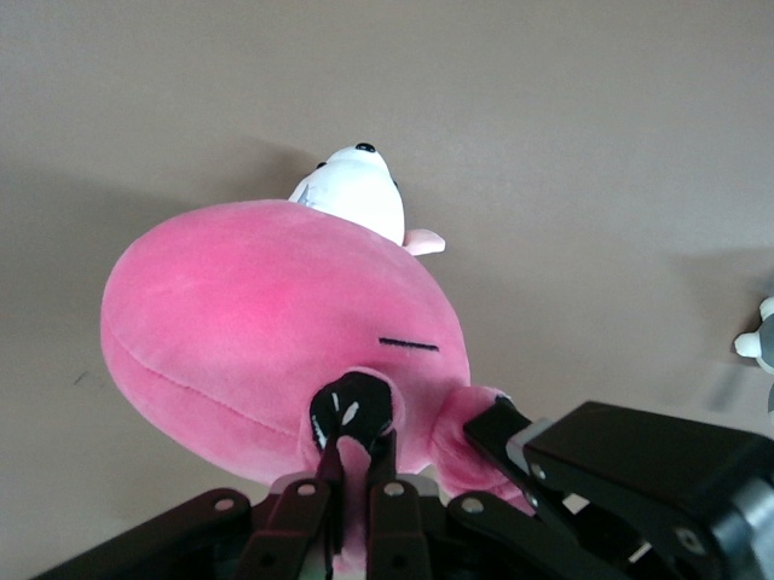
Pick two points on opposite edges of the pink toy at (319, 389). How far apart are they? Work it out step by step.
True size ≈ 12.1 cm
Opposite edges: (251, 478), (418, 262)
Size in the image = √((418 - 251)² + (478 - 262)²) = 273 px
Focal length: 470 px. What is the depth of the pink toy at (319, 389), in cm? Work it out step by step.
Distance from the camera = focal length · true size / size in the image = 470 · 12.1 / 273 = 20.8 cm
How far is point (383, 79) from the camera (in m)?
0.487
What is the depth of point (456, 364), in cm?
20.5
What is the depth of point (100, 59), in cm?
41.4
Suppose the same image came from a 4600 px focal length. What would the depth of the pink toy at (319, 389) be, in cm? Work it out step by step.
Distance from the camera = focal length · true size / size in the image = 4600 · 12.1 / 273 = 203.9 cm
